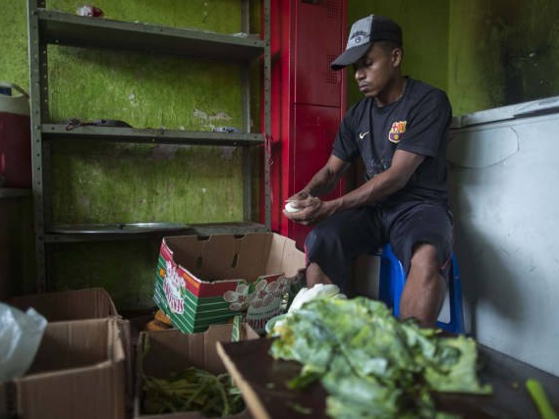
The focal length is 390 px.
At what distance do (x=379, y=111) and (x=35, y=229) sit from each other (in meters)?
1.59

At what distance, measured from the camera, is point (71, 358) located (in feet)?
3.75

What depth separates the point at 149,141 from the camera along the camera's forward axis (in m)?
2.12

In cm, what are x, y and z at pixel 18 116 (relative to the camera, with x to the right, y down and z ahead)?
(-118, -42, 175)

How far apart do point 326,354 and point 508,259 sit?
1.22m

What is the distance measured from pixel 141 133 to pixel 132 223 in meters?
0.58

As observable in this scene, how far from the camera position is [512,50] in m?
2.58

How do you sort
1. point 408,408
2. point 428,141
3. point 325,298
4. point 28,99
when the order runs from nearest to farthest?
1. point 408,408
2. point 325,298
3. point 428,141
4. point 28,99

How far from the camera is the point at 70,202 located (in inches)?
79.6

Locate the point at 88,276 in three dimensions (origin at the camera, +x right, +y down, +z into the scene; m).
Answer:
(-1.01, 0.36, 2.07)

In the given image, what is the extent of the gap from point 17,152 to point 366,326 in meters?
1.74

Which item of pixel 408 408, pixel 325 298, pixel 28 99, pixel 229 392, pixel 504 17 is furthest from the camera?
pixel 504 17

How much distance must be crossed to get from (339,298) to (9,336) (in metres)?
0.78

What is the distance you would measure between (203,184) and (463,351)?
1.75 metres

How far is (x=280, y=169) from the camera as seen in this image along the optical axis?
6.98ft

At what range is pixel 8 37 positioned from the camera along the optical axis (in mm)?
1898

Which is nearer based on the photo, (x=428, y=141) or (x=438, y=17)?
(x=428, y=141)

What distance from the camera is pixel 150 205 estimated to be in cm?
217

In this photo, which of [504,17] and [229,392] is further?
[504,17]

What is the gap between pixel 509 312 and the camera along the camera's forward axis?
163 centimetres

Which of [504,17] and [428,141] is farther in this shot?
[504,17]

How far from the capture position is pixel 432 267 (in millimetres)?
1331

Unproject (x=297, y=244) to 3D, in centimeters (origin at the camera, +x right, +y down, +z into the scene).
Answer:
(9, 18, 205)
